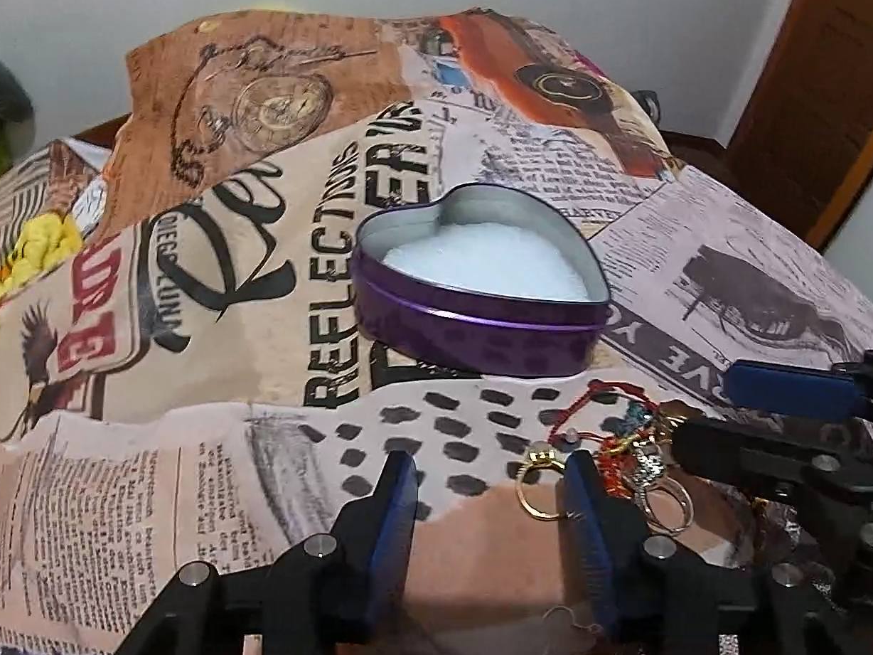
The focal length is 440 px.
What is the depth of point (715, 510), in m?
0.123
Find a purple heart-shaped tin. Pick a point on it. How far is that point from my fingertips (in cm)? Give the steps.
Where the fingertips would meet: at (490, 467), depth: about 13.1 cm
Purple heart-shaped tin: at (448, 327), depth: about 14.9 cm
Forward = object depth - fingertip depth = 14.9 - 13.1 = 1.8 cm
Right of the fingertips: about -1.4 cm
Down from the fingertips: about -4.4 cm
Distance = sqrt(forward^2 + right^2 + down^2) = sqrt(1.8^2 + (-1.4)^2 + (-4.4)^2) = 5.0 cm
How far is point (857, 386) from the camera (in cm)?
11.4
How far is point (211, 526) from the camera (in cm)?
10.9
